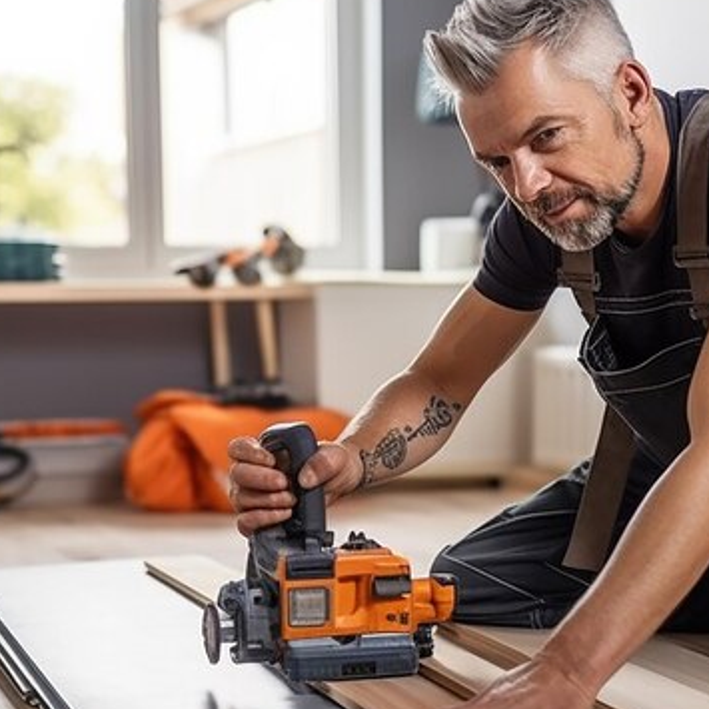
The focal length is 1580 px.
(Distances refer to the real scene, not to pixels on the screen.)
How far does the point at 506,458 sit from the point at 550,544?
9.54ft

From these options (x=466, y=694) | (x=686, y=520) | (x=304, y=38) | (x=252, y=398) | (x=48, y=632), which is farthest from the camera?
(x=304, y=38)

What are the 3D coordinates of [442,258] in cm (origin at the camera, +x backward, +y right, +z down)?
(-573, 32, -35)

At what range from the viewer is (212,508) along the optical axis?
5042mm

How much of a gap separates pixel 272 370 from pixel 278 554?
11.8 feet

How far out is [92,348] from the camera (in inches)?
230

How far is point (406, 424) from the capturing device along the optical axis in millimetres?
2475

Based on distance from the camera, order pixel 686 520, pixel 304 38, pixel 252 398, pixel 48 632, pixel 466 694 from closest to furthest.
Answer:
pixel 686 520, pixel 466 694, pixel 48 632, pixel 252 398, pixel 304 38

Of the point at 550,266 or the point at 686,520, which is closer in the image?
the point at 686,520

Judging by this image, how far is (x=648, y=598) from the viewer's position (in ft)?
5.71

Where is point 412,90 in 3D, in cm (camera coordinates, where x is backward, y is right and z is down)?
(-615, 22, -102)

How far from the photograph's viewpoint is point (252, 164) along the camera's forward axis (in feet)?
20.5

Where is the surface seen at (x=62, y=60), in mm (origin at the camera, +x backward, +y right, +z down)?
(-5877, -1073, -1079)

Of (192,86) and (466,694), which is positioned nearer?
(466,694)

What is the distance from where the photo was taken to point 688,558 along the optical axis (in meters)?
1.76

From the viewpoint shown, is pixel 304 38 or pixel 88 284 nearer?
pixel 88 284

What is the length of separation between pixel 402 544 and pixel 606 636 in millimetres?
2445

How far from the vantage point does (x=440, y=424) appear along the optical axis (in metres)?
2.50

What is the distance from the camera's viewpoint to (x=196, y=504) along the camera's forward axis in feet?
16.6

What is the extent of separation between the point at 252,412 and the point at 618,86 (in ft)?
10.5

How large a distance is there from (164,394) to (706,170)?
11.3 ft

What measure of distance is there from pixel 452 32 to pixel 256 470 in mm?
630

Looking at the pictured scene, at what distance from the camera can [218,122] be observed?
6147mm
